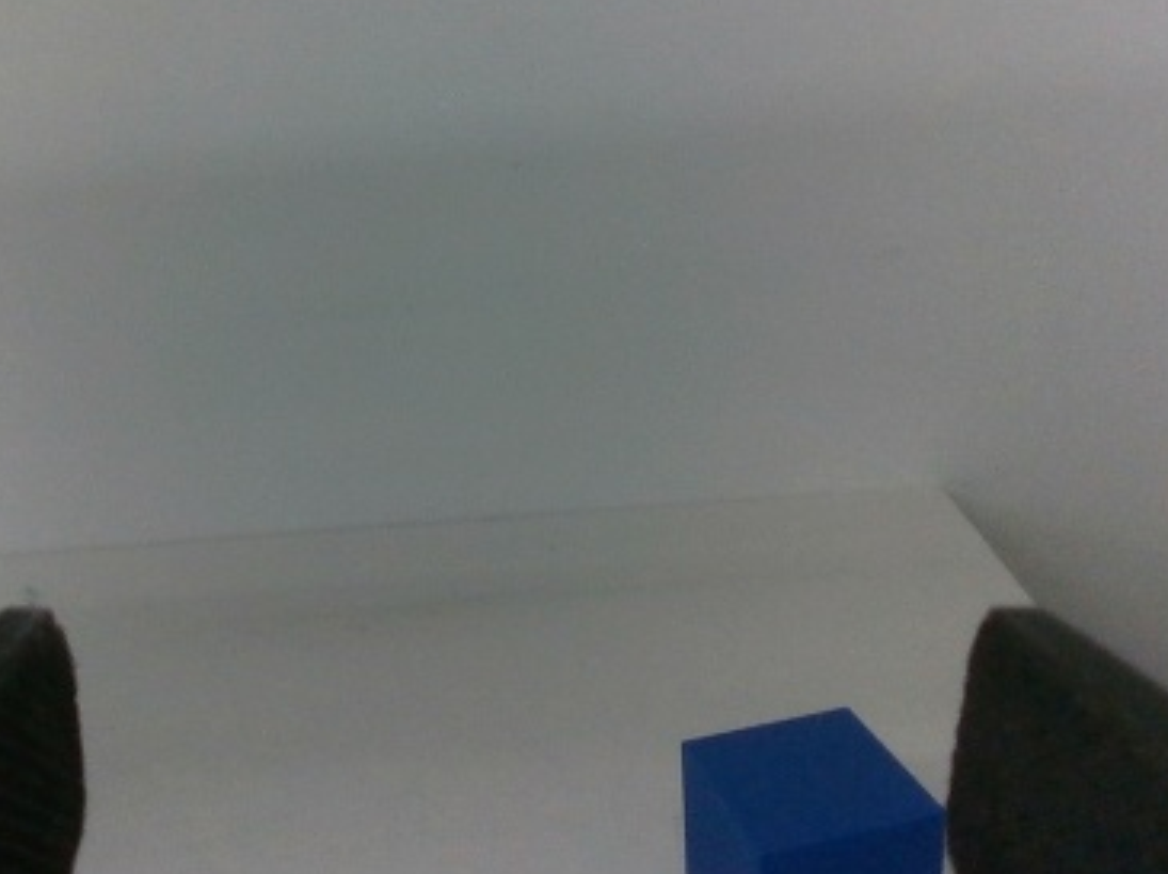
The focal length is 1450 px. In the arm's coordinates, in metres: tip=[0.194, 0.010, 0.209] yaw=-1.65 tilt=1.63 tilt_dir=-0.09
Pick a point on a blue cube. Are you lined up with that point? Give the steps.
Blue cube: at (811, 808)
Spot straight below the gripper: below the picture
Gap right in the picture ~ 0.075 m
Gap up in the picture ~ 0.192 m
Picture right, in the arm's axes = (cos(yaw), sin(yaw)) = (cos(-1.65), sin(-1.65)) = (-0.079, -0.997)
Picture up, in the arm's axes = (-sin(yaw), cos(yaw)) = (0.997, -0.079)
Move = gap right * picture right + gap up * picture up = 0.075 * (-0.079, -0.997) + 0.192 * (0.997, -0.079) = (0.185, -0.090) m
New position = tip + move = (0.194, 0.010) + (0.185, -0.090) = (0.379, -0.080) m
Distance to move = sqrt(0.185**2 + (-0.090)**2) = 0.206 m
Lined up (within 0.02 m)? 0.206 >= 0.02, so no
